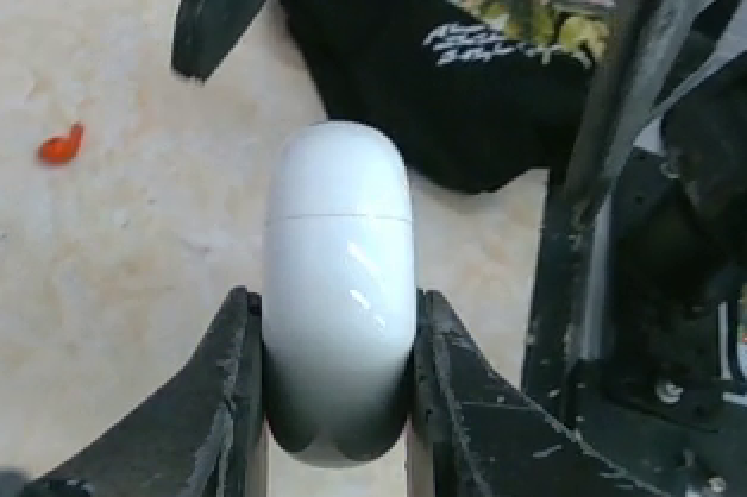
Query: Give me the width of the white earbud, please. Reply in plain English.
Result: The estimated width of the white earbud is 1.9 cm.
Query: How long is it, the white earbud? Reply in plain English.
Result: Tip to tip, the white earbud measures about 4.5 cm.
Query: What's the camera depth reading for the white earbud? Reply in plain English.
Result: The white earbud sits 11.3 cm from the camera.
